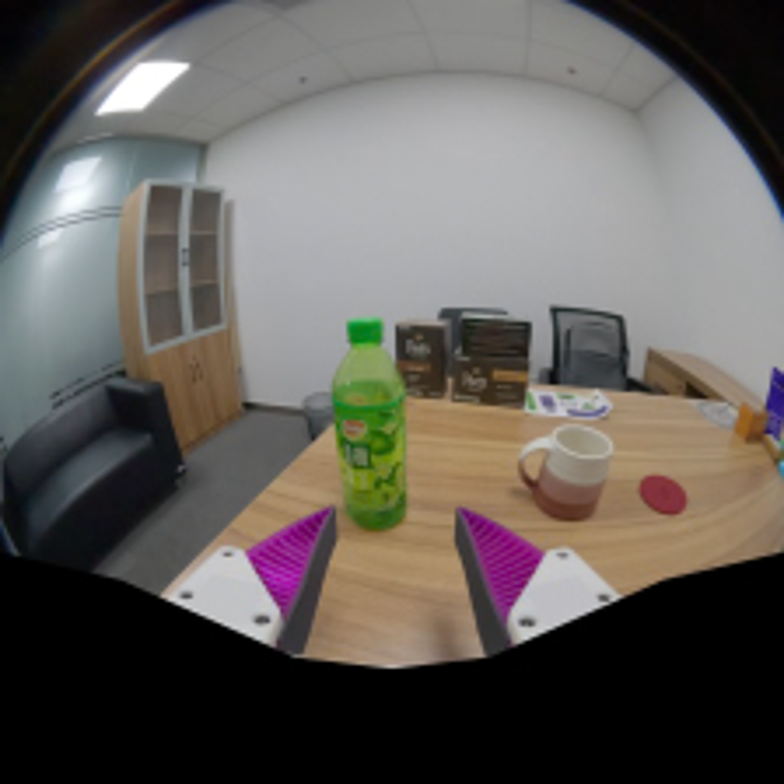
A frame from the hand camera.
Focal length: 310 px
**Question:** how wide the green bottle located at (369,428) is, in centimetres?
**Answer:** Approximately 5.5 centimeters

**Question:** Compute the depth of the mug located at (565,467) in camera coordinates. (in centimetres)
**Answer:** Approximately 24.9 centimeters

